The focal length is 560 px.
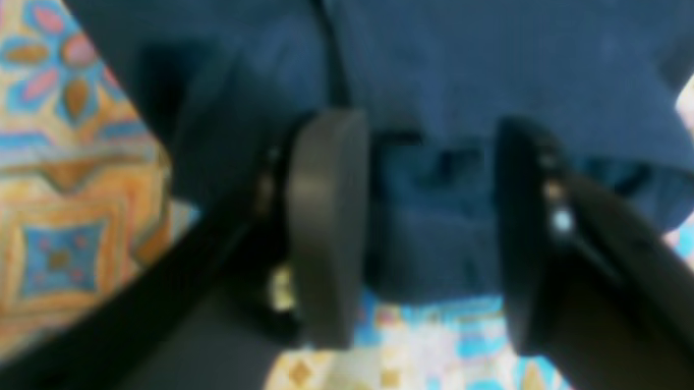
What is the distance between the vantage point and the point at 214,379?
8.0cm

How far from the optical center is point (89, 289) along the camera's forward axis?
225 mm

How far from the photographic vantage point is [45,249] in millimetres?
229

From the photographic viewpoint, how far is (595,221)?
3.17 inches

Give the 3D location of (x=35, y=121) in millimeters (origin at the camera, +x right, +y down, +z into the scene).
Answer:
(-124, -30, 241)

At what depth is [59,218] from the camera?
23.1cm

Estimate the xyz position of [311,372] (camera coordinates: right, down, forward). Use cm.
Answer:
(-1.2, 6.6, 21.3)

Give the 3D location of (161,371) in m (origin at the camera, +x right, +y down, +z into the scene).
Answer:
(-0.021, 0.020, 0.067)

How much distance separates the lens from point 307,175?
0.09 m

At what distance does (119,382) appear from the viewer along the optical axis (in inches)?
2.39

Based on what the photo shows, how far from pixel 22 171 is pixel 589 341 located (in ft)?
0.74

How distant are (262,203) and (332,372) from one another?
0.450 feet

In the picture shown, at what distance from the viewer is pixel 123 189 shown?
0.763ft

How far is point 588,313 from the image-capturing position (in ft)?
0.26
